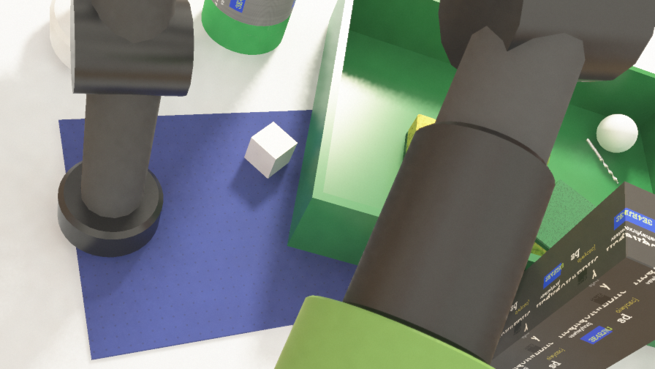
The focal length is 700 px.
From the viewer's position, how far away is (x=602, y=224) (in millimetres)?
481

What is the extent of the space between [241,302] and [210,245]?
55 millimetres

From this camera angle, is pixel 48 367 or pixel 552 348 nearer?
pixel 48 367

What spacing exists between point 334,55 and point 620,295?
1.074 feet

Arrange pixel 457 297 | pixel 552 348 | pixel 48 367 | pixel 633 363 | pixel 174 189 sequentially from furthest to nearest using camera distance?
1. pixel 633 363
2. pixel 174 189
3. pixel 552 348
4. pixel 48 367
5. pixel 457 297

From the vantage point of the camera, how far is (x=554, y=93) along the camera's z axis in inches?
10.18

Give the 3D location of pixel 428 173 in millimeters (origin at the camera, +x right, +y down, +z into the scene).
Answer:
(35, -4, 245)

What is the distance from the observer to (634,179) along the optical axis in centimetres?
78.3

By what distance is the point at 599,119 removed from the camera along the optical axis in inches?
32.50

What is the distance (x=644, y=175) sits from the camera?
2.599ft

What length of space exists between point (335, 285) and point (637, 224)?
0.244 meters

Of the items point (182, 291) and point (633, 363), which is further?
point (633, 363)

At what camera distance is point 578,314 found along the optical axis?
1.613 ft

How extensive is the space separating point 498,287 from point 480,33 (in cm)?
10.0

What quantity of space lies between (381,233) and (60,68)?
1.579 feet

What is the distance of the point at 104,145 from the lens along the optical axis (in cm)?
45.5

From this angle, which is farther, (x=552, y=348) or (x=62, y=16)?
(x=62, y=16)

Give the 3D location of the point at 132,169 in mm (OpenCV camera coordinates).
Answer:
(-133, -10, 481)

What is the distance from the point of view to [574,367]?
54.4cm

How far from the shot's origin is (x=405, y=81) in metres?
0.758

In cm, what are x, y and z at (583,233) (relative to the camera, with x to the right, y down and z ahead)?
(18.3, 3.5, 50.2)

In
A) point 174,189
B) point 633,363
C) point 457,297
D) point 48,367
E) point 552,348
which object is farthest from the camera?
point 633,363

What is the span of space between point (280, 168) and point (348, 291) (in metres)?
0.397
